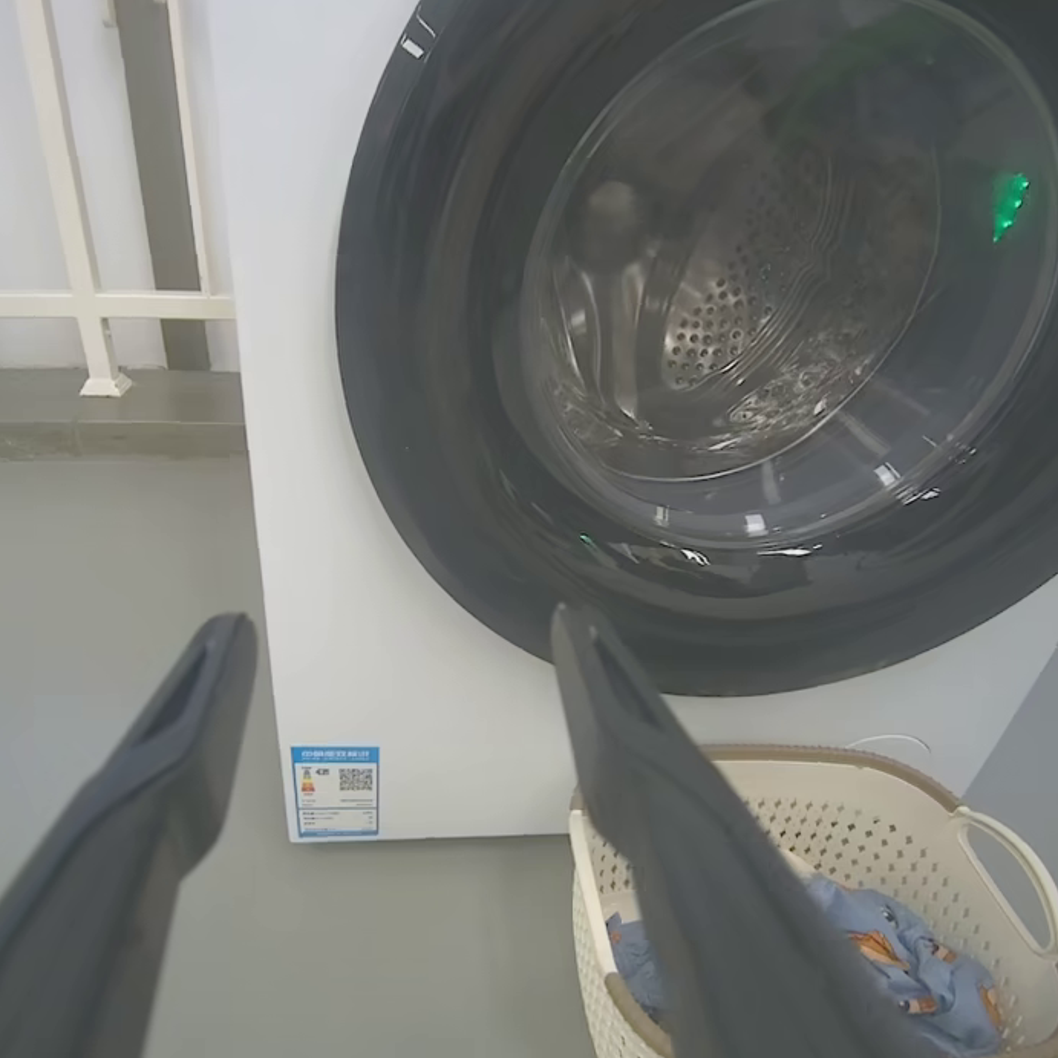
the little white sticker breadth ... 2.4 in.
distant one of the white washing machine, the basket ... The basket.
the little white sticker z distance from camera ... 21.7 in.
